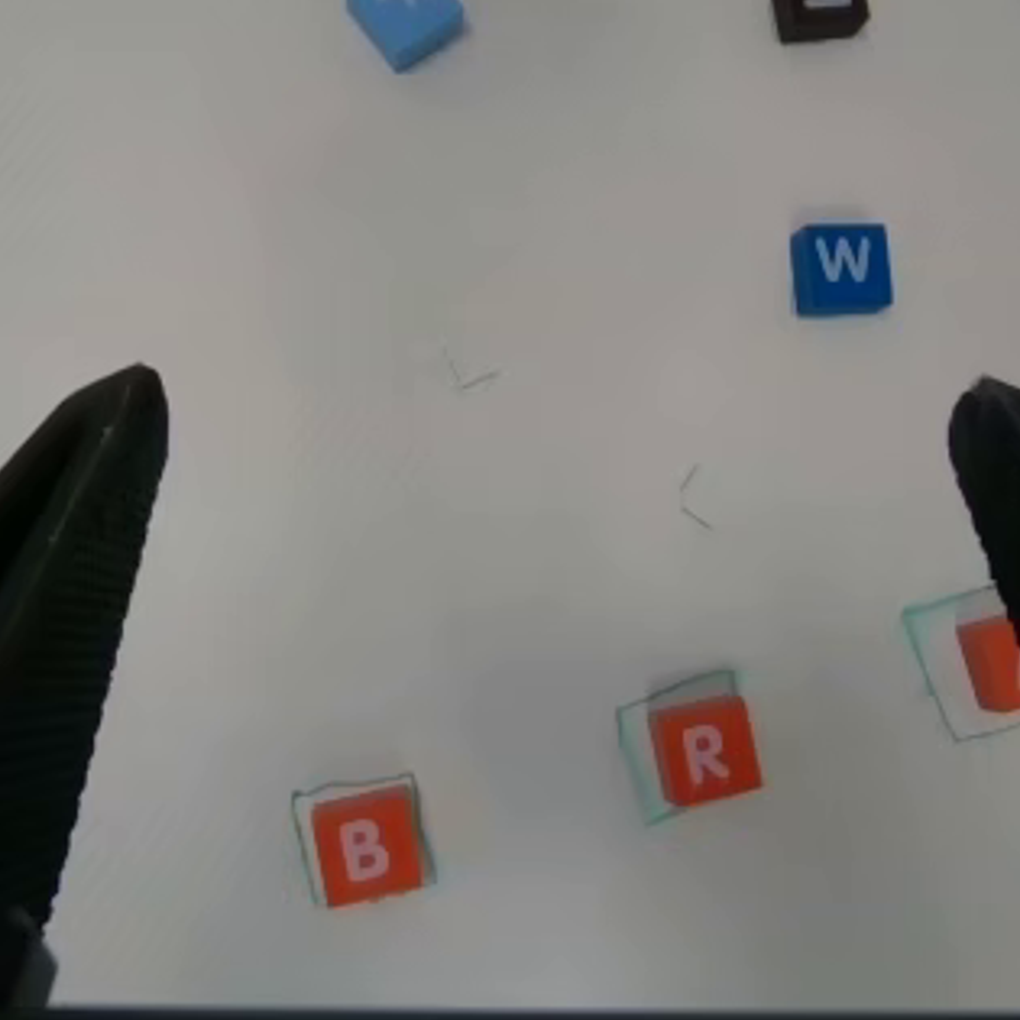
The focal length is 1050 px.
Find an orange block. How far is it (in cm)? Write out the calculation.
Pixel: (370, 853)
Edge pixels: (319, 856), (418, 836)
Size in pixels = sqrt((418 - 319)^2 + (856 - 836)^2) = 101 px
Physical size ≈ 3.0 cm
Depth = focal length * physical size / size in pixels = 1050 * 3.0 / 101 = 31.2 cm
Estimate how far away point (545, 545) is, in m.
0.352
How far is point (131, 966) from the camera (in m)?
0.321
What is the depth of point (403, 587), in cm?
34.5
